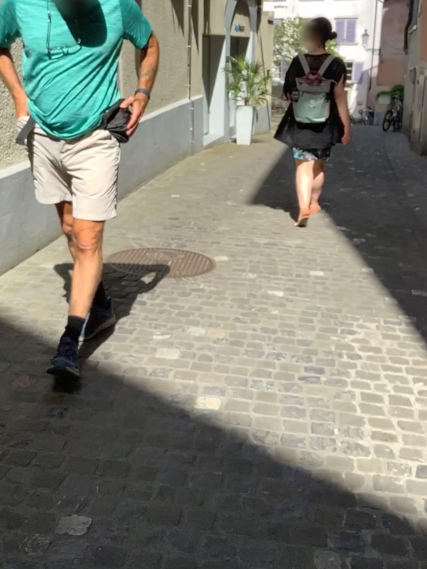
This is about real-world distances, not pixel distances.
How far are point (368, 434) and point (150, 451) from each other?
2.59 feet

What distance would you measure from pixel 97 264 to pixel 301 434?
4.09 feet

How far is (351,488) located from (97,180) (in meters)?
1.62

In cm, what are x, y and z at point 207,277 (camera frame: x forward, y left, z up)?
(425, 3, 4)

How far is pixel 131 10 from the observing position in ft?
9.39

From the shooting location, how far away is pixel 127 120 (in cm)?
298

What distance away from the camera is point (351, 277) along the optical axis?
4.36 m

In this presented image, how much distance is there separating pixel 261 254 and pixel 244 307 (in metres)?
1.02

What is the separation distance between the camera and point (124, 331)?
11.3 feet

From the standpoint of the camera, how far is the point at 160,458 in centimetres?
242

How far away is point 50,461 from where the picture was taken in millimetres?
2355

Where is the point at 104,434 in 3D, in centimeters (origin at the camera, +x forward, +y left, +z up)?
(253, 38, -52)

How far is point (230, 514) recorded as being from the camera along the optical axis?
7.03 ft

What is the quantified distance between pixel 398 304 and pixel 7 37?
2427mm

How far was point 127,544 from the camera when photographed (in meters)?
1.99

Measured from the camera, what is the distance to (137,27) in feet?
9.55

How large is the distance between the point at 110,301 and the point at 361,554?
2.09 metres

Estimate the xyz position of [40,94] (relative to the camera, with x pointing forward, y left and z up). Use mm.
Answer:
(2796, 685, 754)
